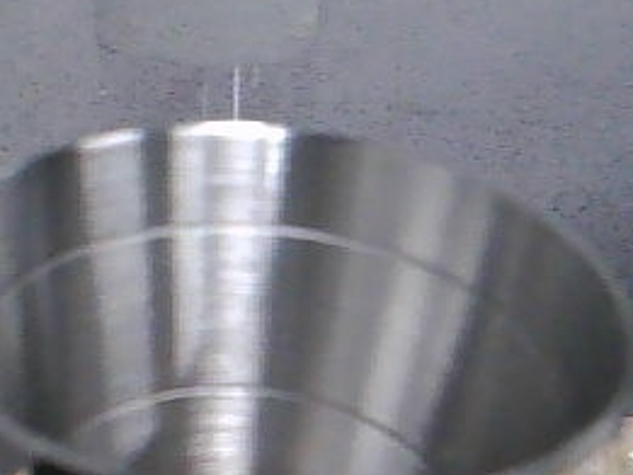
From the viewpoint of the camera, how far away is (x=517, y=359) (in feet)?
0.29

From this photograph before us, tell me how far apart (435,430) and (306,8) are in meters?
0.57

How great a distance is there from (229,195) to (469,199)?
1.9 centimetres

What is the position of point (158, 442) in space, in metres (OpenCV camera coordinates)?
(-0.013, 0.017, 0.098)

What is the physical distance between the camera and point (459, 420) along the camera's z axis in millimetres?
94

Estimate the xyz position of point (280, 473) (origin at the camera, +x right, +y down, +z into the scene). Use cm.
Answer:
(-0.3, 1.9, 9.9)

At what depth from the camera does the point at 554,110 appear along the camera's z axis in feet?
1.78

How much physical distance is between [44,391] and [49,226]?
0.01 m

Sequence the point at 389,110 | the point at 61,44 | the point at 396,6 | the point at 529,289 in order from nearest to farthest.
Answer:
the point at 529,289
the point at 389,110
the point at 61,44
the point at 396,6

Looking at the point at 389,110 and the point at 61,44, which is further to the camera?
the point at 61,44

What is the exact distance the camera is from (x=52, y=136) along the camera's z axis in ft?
1.59

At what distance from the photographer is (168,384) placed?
0.10 meters

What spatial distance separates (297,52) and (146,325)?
502 mm

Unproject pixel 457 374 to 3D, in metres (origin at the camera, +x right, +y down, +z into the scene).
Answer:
(0.011, 0.011, 0.094)

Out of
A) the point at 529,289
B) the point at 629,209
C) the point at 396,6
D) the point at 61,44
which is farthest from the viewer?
the point at 396,6

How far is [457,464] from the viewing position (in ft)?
0.31

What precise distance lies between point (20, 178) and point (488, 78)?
0.51m

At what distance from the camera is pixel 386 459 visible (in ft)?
0.32

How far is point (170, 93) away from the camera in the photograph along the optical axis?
20.91 inches

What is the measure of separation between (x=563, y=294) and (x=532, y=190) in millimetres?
392

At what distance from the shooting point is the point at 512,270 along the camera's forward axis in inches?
3.57

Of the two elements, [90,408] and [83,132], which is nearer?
[90,408]

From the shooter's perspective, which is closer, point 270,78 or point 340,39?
point 270,78
